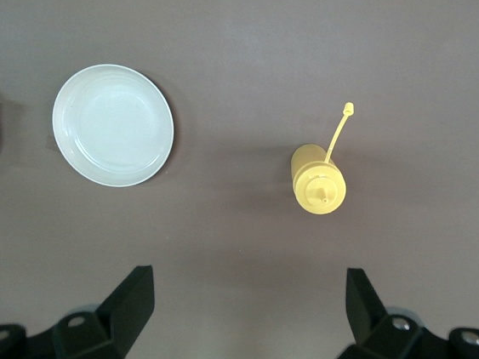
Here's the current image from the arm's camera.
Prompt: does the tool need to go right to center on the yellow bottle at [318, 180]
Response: yes

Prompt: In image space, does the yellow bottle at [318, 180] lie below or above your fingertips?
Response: above

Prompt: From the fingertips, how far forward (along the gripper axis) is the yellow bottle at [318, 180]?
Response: 0.227 m

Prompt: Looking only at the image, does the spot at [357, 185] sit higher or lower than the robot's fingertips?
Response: higher

